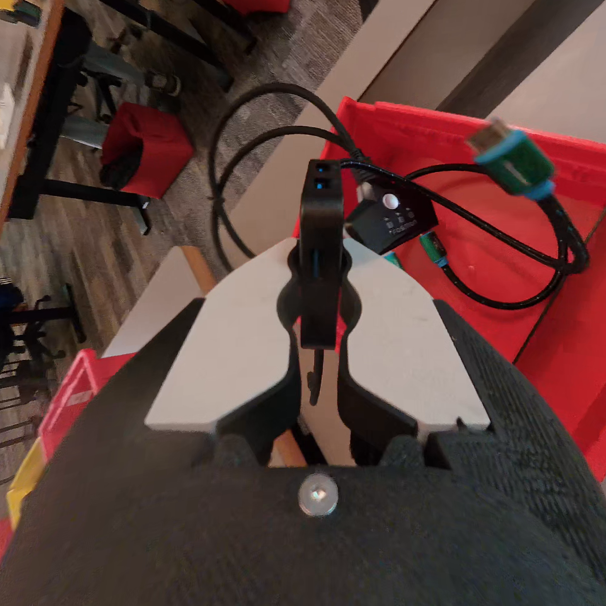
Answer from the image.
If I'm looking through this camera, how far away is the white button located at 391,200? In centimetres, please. ~27.3cm
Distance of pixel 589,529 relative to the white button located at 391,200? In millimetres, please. ~256mm
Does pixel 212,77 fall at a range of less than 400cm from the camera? Yes
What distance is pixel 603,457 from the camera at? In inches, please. ~9.3in
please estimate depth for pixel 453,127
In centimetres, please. ~23.3cm
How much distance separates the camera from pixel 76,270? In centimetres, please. ~287.2cm
